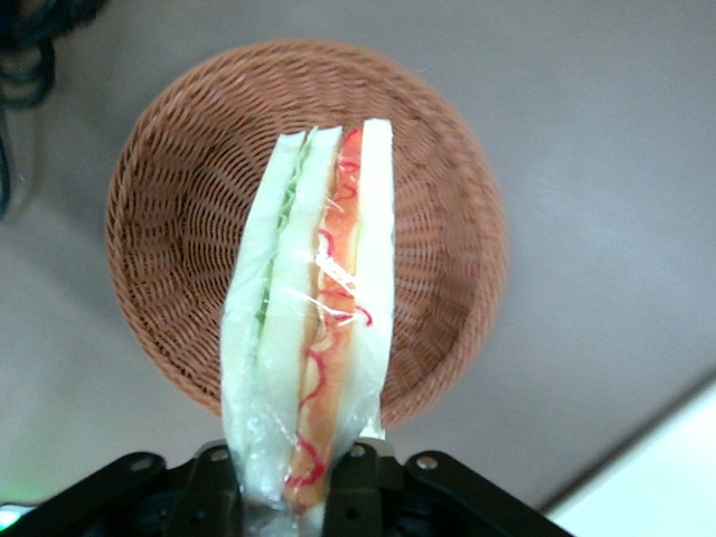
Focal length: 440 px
Prompt: Point to the basket, then give the depth in mm.
Response: 448,245, 334 millimetres

Prompt: Locate a sandwich with one point.
Response: 312,324

